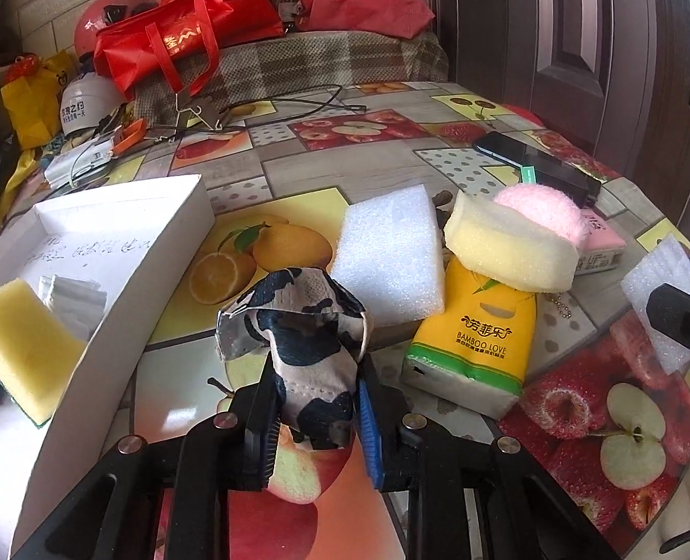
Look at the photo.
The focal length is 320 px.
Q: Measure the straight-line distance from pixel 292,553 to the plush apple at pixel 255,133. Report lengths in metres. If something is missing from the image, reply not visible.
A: not visible
Q: Now find how far pixel 47,322 is from pixel 87,438. Report lengths in metres.
A: 0.056
Q: Camera distance of the yellow pack? Report lengths in metres. If something is missing from the image, reply not visible.
A: 0.120
Q: Ranking the white box at pixel 156,259 and pixel 174,37 by distance from the camera, which comes out farther? If something is missing from the image, reply not visible.
A: pixel 174,37
Q: black-and-white cow-print cloth visible? True or false?
A: True.
Q: What's the depth of pixel 352,329 in this frame? Report lengths in metres.
A: 0.106
